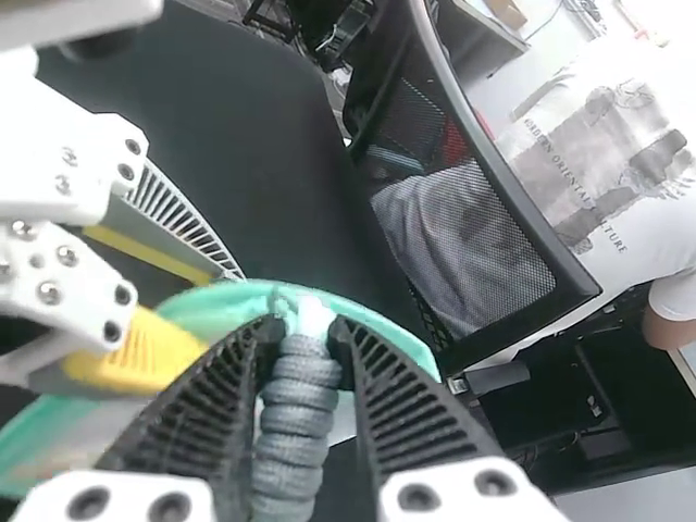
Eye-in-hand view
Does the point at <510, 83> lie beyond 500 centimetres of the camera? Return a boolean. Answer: false
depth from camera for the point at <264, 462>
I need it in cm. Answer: 11.5 centimetres
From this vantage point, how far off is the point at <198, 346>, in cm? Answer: 16.7 centimetres
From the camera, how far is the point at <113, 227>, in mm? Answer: 171 millimetres
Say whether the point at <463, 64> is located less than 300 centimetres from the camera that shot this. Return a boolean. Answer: true
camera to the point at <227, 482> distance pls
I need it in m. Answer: 0.085 metres
